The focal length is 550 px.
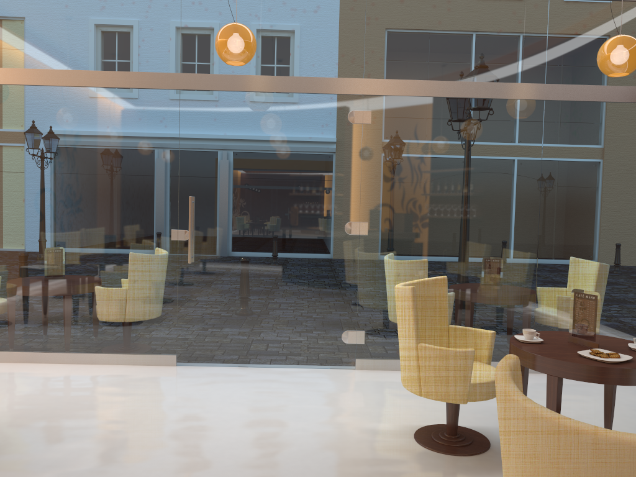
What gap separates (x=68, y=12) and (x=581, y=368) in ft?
16.1

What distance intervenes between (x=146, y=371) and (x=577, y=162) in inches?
169

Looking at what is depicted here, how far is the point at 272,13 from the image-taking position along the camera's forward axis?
4891 mm

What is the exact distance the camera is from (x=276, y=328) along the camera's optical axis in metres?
5.04

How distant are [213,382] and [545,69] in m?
4.00

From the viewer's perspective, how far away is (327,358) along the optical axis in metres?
5.06

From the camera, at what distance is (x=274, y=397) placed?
14.0ft

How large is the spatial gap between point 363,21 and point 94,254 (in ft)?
10.5

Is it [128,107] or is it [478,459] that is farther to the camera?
[128,107]

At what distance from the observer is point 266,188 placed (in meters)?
4.97

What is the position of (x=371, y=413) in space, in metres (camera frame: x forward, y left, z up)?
(3.98, -0.38, -1.26)

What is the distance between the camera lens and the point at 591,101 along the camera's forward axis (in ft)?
16.3

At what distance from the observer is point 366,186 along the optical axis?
4.98 meters

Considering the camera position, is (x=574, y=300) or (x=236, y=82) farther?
(x=236, y=82)

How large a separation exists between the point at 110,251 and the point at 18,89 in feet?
5.39

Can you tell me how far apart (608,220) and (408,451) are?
10.1 ft

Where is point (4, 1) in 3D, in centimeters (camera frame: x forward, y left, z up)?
(485, 276, 209)

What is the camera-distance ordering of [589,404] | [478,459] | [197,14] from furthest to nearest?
[197,14] → [589,404] → [478,459]

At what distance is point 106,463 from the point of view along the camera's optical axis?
3.11 m

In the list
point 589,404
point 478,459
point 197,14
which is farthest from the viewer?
point 197,14

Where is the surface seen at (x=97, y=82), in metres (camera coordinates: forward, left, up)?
(4.89, 1.96, 1.38)

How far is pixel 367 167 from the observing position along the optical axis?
4.97 meters

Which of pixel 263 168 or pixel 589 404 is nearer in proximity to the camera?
pixel 589 404
